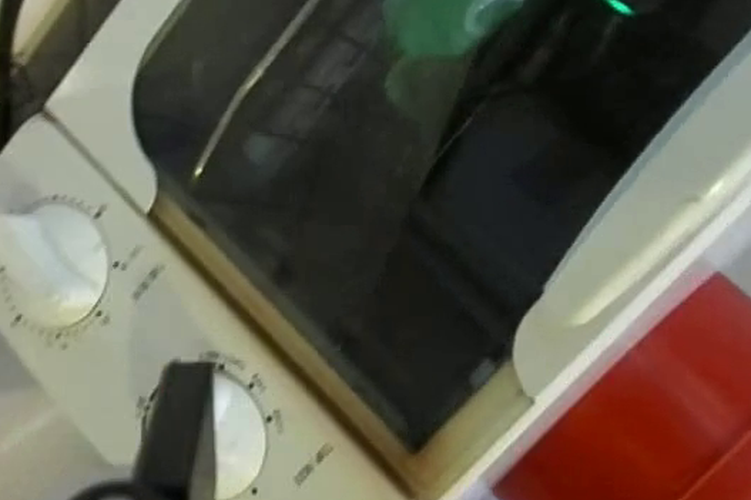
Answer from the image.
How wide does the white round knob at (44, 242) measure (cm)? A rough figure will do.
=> Something like 3 cm.
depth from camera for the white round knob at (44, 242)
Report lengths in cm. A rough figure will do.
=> The camera is 33 cm from the white round knob at (44, 242).
